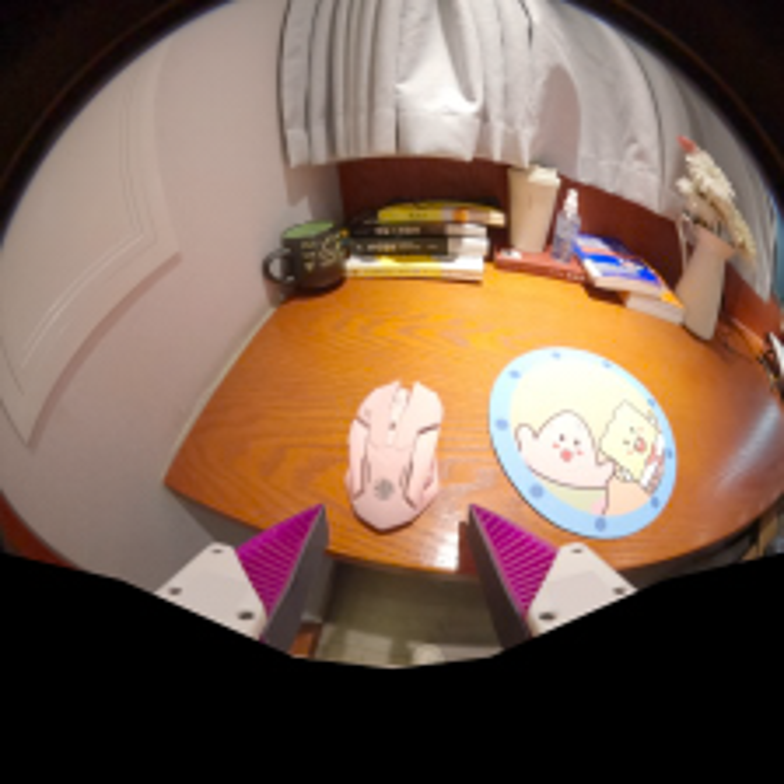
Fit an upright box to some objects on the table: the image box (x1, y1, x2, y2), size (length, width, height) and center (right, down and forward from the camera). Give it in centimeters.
- pink computer mouse: [346, 382, 444, 532]; [11.6, 6.6, 3.9]; [0.1, 4.4, 22.6] cm

